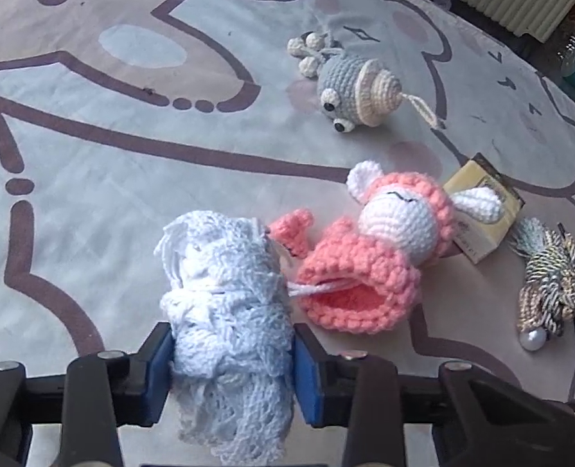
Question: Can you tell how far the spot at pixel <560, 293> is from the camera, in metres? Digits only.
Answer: 0.279

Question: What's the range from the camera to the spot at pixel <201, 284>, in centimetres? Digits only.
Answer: 13.5

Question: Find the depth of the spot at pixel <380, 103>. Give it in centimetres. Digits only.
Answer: 30.4

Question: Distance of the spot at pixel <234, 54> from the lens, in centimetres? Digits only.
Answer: 33.9

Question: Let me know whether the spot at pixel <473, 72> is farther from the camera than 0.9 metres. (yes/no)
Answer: no

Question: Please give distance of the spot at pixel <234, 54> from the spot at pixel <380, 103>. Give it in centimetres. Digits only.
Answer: 11.7

